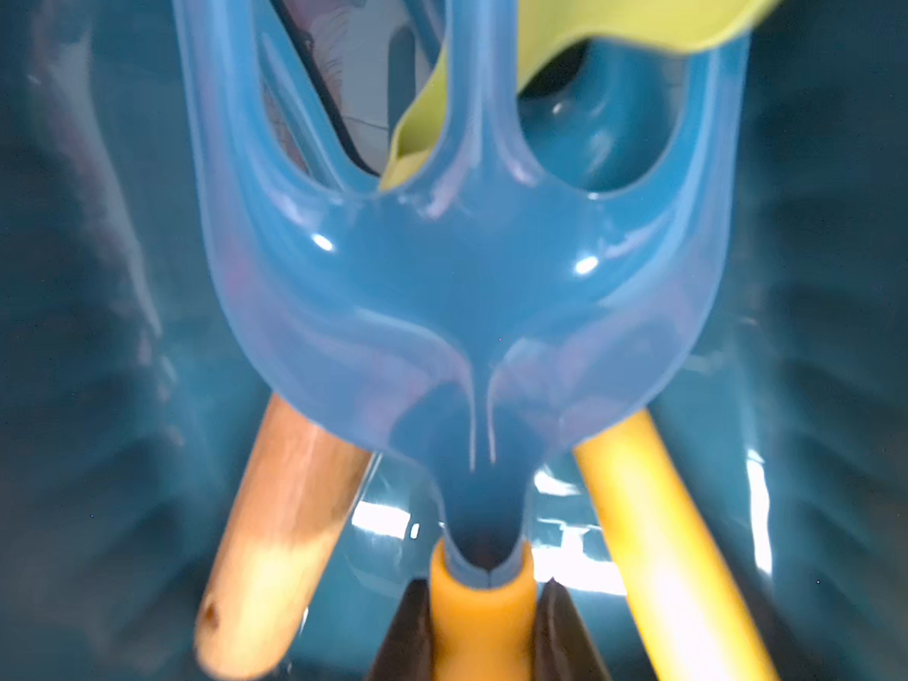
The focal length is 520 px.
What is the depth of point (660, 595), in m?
0.109
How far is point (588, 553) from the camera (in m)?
0.133
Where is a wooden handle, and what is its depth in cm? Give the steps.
Position in the image: (305, 469)
Opposite edges: (226, 530), (325, 565)
Apparent size = sqrt((325 - 226)^2 + (565 - 530)^2) = 105 px
True size ≈ 2.4 cm
Depth = focal length * true size / apparent size = 520 * 2.4 / 105 = 11.9 cm
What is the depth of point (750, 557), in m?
0.131
